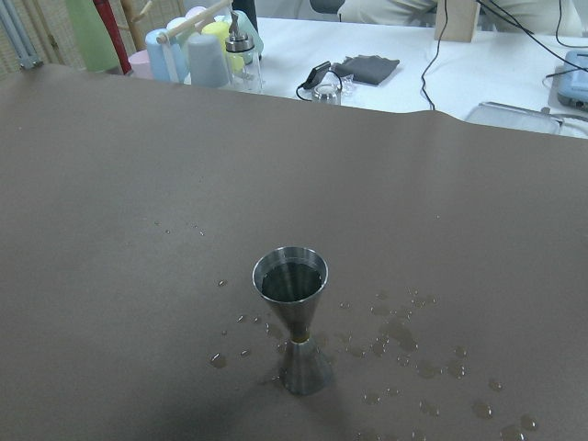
**Question:** Tell me how far into the scene pixel x=3, y=257 sits, measured from the camera. (in centimetres) Don't use digits.
**Answer:** Forty-seven centimetres.

**Question:** Tell me how far into the scene pixel x=577, y=415 sits, measured from the camera. (in centimetres) Don't use digits.
**Answer:** Thirty centimetres.

**Question:** Tell me how far into the scene pixel x=125, y=96 sits, measured from the camera. (in centimetres) Don't use digits.
**Answer:** Seventy-six centimetres.

**Question:** Tell me how far into the scene pixel x=94, y=189 sits, measured from the camera. (in centimetres) Don't use digits.
**Answer:** Fifty-six centimetres.

**Question:** Tell me how far into the scene pixel x=434, y=51 sits, measured from the camera. (in centimetres) Don't use digits.
**Answer:** One hundred five centimetres.

**Question:** Tell me how far into the scene pixel x=584, y=88 sits, measured from the camera. (in centimetres) Don't use digits.
**Answer:** Eighty centimetres.

